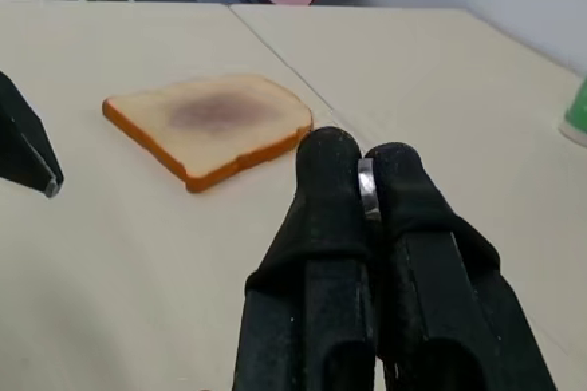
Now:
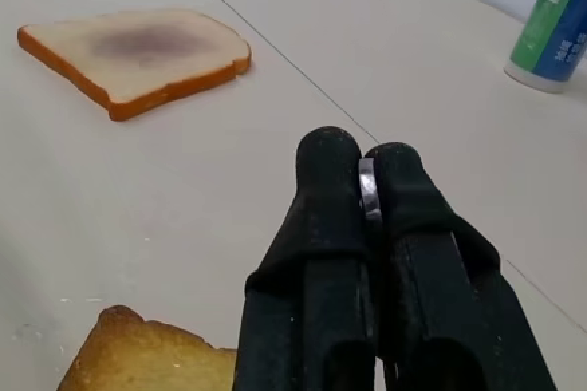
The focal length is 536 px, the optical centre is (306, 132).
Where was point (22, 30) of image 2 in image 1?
[106, 102]
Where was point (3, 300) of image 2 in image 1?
[103, 378]
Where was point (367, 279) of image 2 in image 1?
on the gripper
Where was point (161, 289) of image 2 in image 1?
hidden
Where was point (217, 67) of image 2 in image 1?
[282, 136]
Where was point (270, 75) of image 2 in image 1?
hidden
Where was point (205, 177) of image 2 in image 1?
hidden
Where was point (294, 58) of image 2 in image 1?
[352, 122]
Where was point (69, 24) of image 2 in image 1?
[146, 95]
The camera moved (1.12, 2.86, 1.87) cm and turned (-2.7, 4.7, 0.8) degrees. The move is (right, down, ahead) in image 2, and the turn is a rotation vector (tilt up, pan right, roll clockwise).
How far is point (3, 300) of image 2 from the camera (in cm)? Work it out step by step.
In image 1: (103, 378)
Lens distortion: small
With the camera's turn undone = (103, 378) rotated by (2.7, -4.7, -0.8) degrees = (59, 359)
Shift in y = 359 - 300 = 59 px
Pixels from centre = 359 - 132 = 227 px
Depth = (focal length * move down - pixels from centre * move ahead) / shift = (536 * 2.86 - 227 * 1.87) / 59 = (1532.96 - 424.49) / 59 = 1108.47 / 59 = 18.8 cm
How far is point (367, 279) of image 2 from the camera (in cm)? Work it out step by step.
In image 1: it moves with the camera, so can't triangulate
Estimated depth: about 6.2 cm
